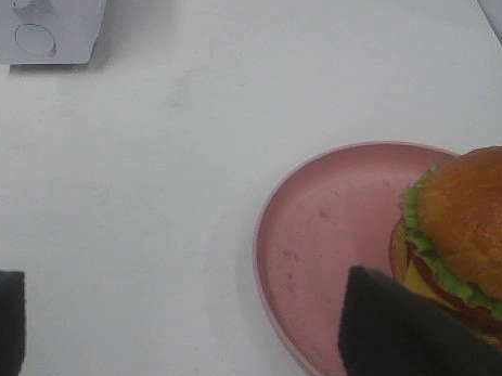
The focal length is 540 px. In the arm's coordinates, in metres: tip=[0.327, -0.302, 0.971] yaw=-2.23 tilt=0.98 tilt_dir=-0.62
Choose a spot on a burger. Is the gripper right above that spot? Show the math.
Burger: pixel (476, 238)
Going straight down, the gripper lands: below the picture
Error right in the picture ~ 0.140 m
Error up in the picture ~ 0.079 m
Picture right, in the arm's axes = (cos(yaw), sin(yaw)) = (cos(-2.23), sin(-2.23)) = (-0.612, -0.790)
Picture up, in the arm's axes = (-sin(yaw), cos(yaw)) = (0.790, -0.612)
Move = error right * picture right + error up * picture up = 0.140 * (-0.612, -0.790) + 0.079 * (0.790, -0.612) = (-0.023, -0.159) m
New position = tip + move = (0.327, -0.302) + (-0.023, -0.159) = (0.304, -0.461) m
Length of the move = sqrt((-0.023)**2 + (-0.159)**2) = 0.161 m
Lined up (within 0.02 m)? 0.161 >= 0.02, so no
